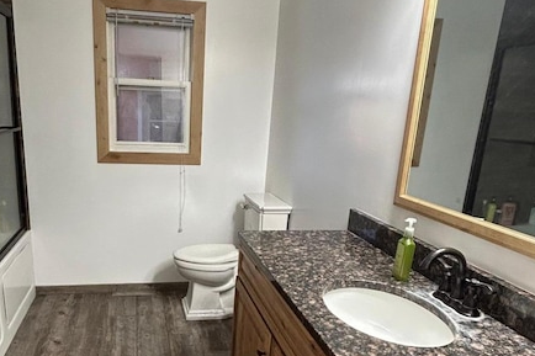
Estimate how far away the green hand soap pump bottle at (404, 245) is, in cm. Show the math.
Edge pixels: (410, 217), (399, 281)
Actual span ≈ 21.8 cm
Span in pixels = √((410 − 399)² + (281 − 217)²) = 65 px
Focal length ≈ 420 px
Distance from the camera = focal length × actual span ÷ span in pixels = 420 × 21.8 ÷ 65 = 140.9 cm
